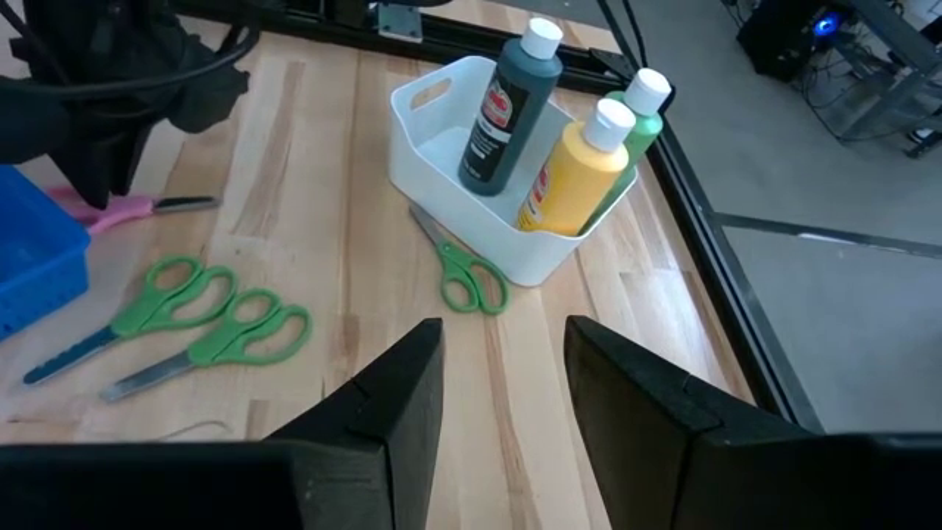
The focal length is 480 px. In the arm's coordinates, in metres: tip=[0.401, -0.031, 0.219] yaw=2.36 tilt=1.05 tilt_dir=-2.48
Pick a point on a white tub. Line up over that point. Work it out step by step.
White tub: at (443, 109)
Going straight down, the gripper lands: below the picture
Error right in the picture ≈ 0.005 m
Error up in the picture ≈ 0.356 m
Picture right, in the arm's axes = (cos(yaw), sin(yaw)) = (cos(2.36), sin(2.36)) = (-0.710, 0.704)
Picture up, in the arm's axes = (-sin(yaw), cos(yaw)) = (-0.704, -0.710)
Move = error right · picture right + error up · picture up = 0.005 · (-0.710, 0.704) + 0.356 · (-0.704, -0.710) = (-0.254, -0.249) m
Target = tip + move = (0.401, -0.031) + (-0.254, -0.249) = (0.147, -0.280) m
Distance to move = √((-0.254)² + (-0.249)²) = 0.356 m
Lined up to begin with (within 0.02 m)? 0.356 ≥ 0.02, so no
